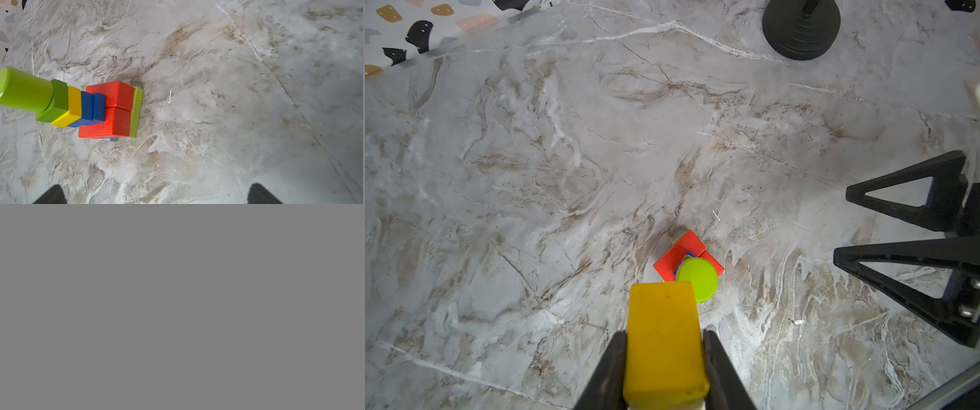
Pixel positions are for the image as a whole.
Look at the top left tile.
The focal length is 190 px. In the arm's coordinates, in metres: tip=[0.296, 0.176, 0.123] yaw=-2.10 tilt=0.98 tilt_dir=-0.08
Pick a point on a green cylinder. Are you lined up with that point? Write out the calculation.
Green cylinder: at (20, 90)
Spot straight below the gripper: (216, 180)
Error right in the image ≈ -0.112 m
Error up in the image ≈ 0.067 m
Image right, in the arm's axes = (cos(yaw), sin(yaw)) = (cos(-2.10), sin(-2.10)) = (-0.505, -0.863)
Image up, in the arm's axes = (-sin(yaw), cos(yaw)) = (0.863, -0.505)
Move = error right × image right + error up × image up = -0.112 × (-0.505, -0.863) + 0.067 × (0.863, -0.505) = (0.114, 0.063) m
Goal = tip + move = (0.296, 0.176) + (0.114, 0.063) = (0.410, 0.239) m
Length of the move = √(0.114² + 0.063²) = 0.130 m
Lined up (within 0.02 m)? 0.130 ≥ 0.02, so no
